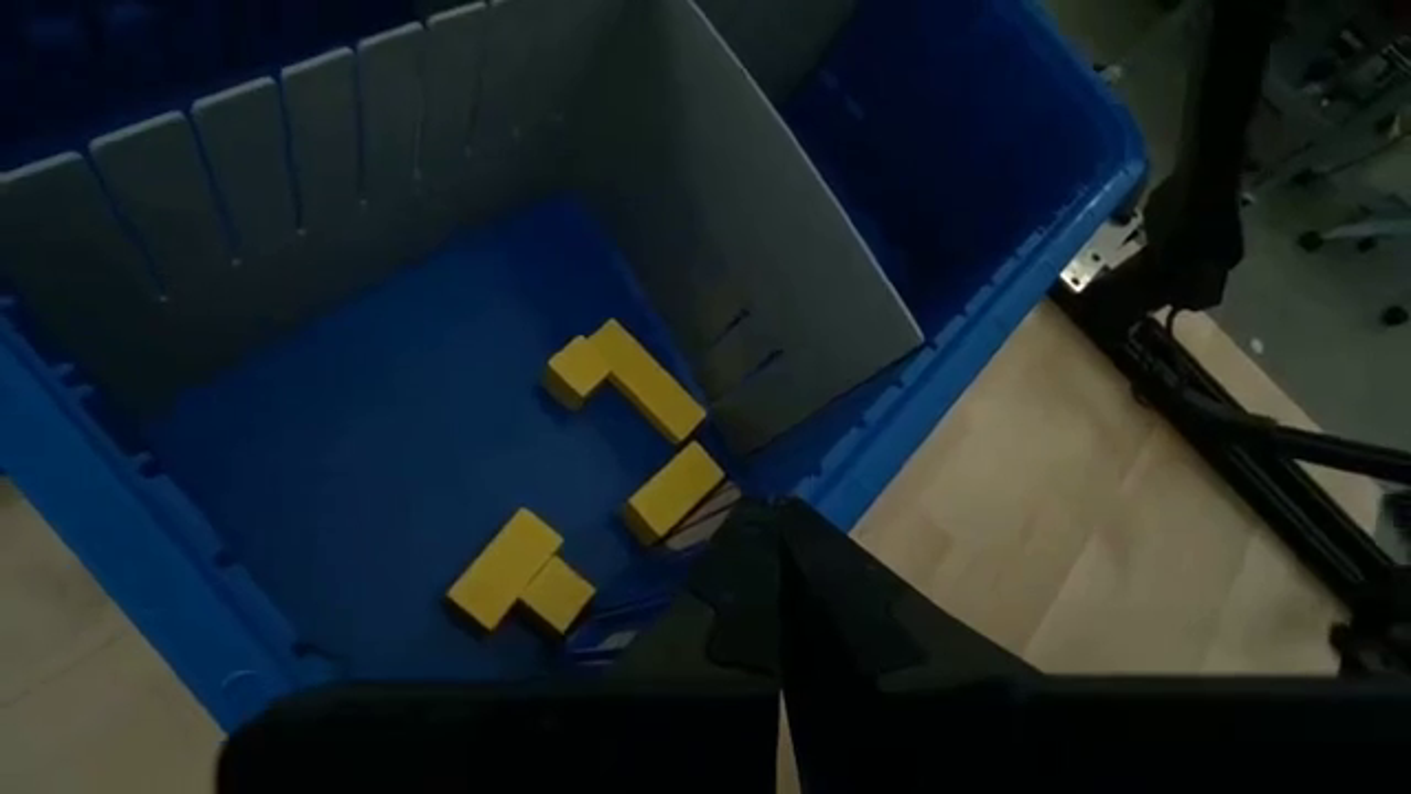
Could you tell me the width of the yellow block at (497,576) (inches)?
Close to 1.1 inches.
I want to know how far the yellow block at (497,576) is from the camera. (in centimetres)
Its depth is about 36.4 centimetres.
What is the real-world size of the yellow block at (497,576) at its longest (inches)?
That's around 2.3 inches.
